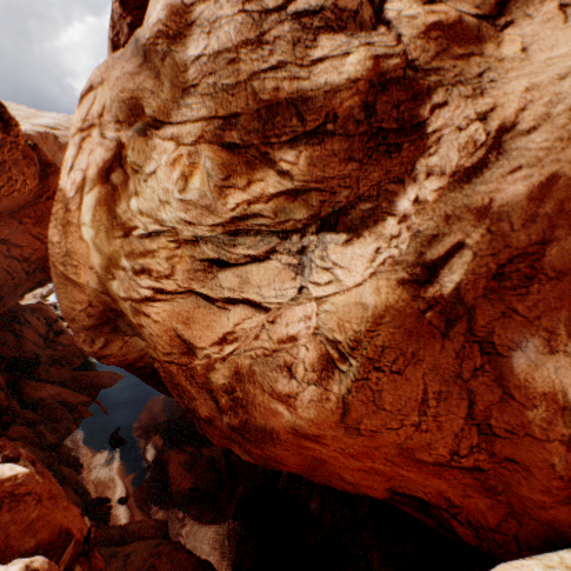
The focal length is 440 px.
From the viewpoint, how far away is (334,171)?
15.4 metres

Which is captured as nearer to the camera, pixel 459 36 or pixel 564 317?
pixel 564 317

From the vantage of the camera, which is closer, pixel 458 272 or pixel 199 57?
pixel 458 272

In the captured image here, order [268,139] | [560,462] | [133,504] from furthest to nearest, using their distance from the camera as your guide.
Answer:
[133,504], [268,139], [560,462]

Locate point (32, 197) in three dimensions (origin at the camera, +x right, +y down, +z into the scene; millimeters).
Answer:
(-19398, -6609, 32693)

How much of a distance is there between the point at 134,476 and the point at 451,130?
31.2 metres

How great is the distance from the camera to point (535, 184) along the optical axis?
43.4 feet

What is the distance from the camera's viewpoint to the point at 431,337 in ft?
44.3

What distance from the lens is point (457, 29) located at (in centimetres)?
1625

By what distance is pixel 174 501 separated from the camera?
30.0 m

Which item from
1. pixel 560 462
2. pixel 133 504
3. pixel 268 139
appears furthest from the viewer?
pixel 133 504

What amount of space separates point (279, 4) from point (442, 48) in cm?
559

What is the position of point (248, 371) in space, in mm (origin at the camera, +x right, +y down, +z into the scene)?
(-1296, 2994, 14795)

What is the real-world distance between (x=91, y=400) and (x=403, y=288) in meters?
38.0

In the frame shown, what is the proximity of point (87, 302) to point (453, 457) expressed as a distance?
15.5m

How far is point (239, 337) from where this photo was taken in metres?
15.0

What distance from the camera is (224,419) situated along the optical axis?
15.6 metres

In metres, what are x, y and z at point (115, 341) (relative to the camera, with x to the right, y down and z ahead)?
(-8.18, 2.69, 20.08)

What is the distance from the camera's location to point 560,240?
13.1 meters

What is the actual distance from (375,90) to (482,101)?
3087 millimetres

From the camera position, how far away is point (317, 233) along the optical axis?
1554 centimetres

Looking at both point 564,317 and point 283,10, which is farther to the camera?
point 283,10

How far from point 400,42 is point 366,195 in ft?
15.8
